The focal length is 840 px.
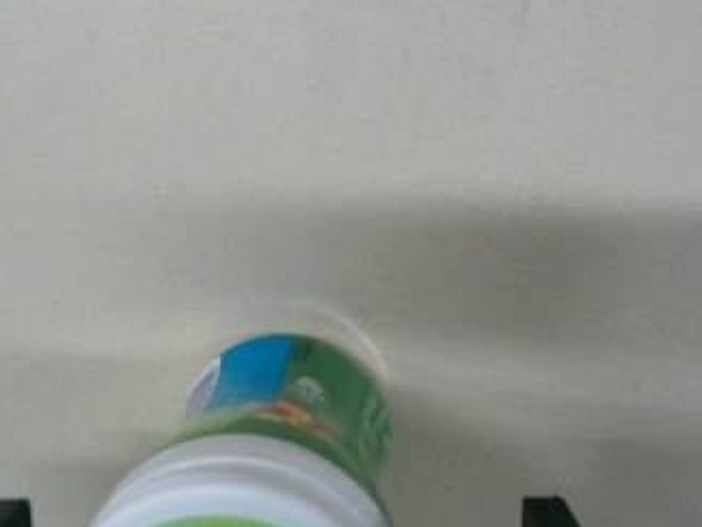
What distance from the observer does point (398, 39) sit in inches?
7.45

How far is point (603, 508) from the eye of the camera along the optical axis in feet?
0.69

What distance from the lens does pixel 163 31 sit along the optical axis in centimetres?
19.0

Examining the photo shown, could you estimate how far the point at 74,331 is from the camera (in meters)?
0.21

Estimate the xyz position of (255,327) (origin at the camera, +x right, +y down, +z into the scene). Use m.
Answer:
(-0.023, 0.015, 0.205)

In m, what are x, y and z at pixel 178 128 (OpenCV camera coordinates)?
(-0.041, -0.032, 0.195)

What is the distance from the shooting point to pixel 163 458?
13.3 cm

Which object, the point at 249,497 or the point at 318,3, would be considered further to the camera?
the point at 318,3

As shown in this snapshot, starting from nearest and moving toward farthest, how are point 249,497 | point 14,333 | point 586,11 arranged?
1. point 249,497
2. point 586,11
3. point 14,333

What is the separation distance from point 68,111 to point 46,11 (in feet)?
0.08

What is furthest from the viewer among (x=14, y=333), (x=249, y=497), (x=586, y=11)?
(x=14, y=333)

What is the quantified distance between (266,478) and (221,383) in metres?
0.06

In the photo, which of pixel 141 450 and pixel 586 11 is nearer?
pixel 586 11

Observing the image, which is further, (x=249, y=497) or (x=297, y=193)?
(x=297, y=193)

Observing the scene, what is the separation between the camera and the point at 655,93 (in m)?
0.19

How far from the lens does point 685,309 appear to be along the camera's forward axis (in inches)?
7.90

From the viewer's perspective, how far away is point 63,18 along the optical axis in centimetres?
19.0

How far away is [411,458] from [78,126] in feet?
0.38

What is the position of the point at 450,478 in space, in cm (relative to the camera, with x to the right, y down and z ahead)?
(2.5, 5.3, 21.1)

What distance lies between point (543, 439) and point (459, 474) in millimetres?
23

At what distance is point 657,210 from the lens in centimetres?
19.6

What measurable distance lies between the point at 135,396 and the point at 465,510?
88 mm

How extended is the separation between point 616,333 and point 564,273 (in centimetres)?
2.0
